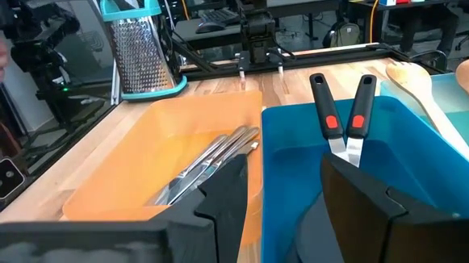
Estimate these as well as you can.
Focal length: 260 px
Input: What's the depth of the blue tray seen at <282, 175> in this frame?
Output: 34.4 cm.
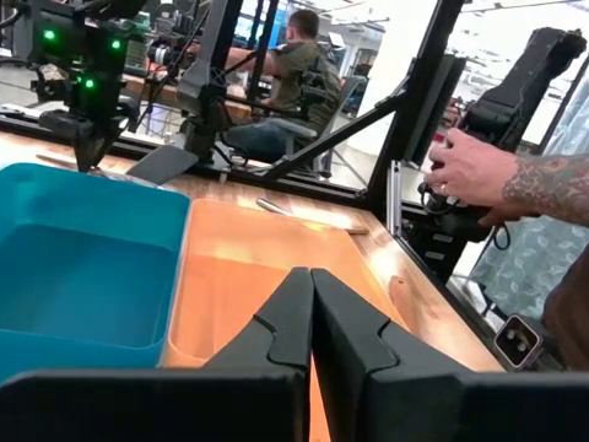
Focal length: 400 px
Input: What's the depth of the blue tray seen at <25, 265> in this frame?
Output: 38.2 cm.
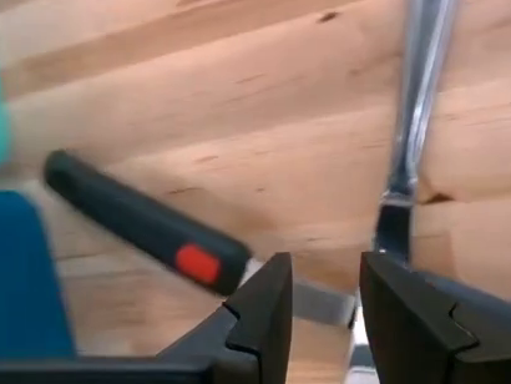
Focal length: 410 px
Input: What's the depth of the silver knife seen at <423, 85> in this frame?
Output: 16.7 cm.
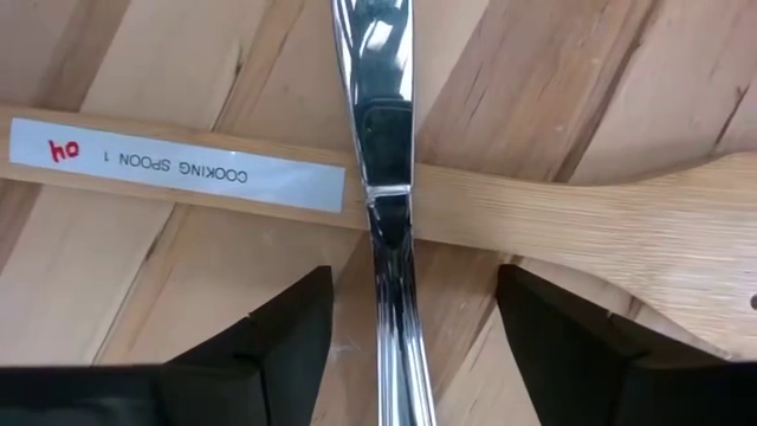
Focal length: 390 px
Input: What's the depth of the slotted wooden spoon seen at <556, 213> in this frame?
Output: 10.1 cm.
